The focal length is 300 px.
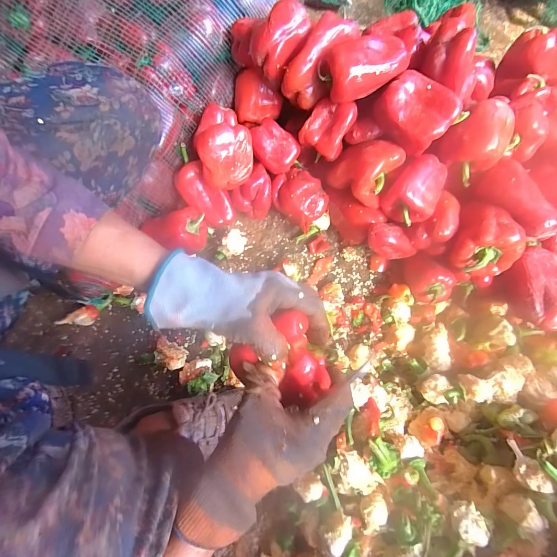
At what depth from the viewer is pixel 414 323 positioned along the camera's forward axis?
458mm

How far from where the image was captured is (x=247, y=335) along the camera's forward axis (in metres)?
0.229

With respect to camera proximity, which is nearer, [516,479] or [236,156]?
[516,479]

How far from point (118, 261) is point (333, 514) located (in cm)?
38.2

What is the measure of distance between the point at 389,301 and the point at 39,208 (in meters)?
0.445

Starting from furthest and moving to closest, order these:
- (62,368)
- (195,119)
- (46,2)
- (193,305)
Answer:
(195,119) → (46,2) → (62,368) → (193,305)

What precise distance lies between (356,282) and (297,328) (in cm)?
29.7

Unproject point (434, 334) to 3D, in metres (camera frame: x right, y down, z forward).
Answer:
(0.229, 0.082, 0.435)

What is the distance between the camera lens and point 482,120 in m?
0.355

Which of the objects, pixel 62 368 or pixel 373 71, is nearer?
pixel 62 368

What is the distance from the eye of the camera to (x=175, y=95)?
44.4cm

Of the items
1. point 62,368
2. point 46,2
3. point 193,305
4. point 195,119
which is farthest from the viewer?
point 195,119

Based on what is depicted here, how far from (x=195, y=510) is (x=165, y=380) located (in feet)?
0.932

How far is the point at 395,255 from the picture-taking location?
46.9cm

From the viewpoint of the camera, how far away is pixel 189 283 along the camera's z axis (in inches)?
9.26

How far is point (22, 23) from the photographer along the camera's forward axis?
0.360m

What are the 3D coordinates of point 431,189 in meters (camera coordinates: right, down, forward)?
(0.209, -0.121, 0.404)

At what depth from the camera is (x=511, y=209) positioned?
1.204 ft

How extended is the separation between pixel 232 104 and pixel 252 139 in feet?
0.356

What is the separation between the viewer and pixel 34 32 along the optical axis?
1.200 feet

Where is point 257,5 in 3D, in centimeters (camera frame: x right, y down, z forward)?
(-3.1, -41.4, 45.1)

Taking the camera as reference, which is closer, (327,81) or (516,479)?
(516,479)

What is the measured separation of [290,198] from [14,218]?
1.121ft
